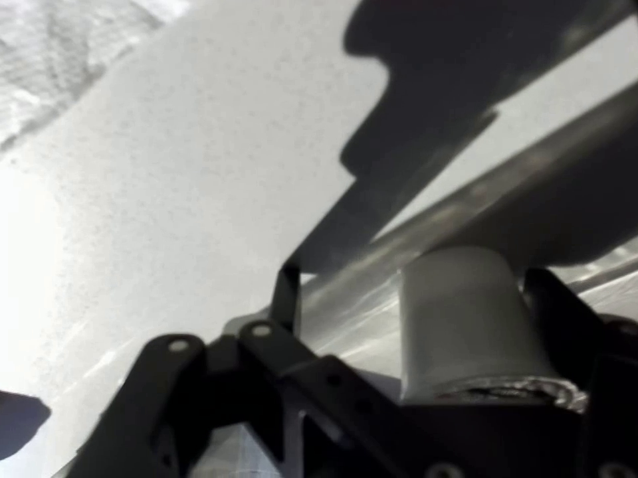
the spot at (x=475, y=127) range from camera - 4.5 in.
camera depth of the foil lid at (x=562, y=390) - 4.8 in.
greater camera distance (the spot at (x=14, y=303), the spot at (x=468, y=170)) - The spot at (x=14, y=303).
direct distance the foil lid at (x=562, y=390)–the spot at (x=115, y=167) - 4.9 in.
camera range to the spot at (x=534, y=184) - 5.1 in.
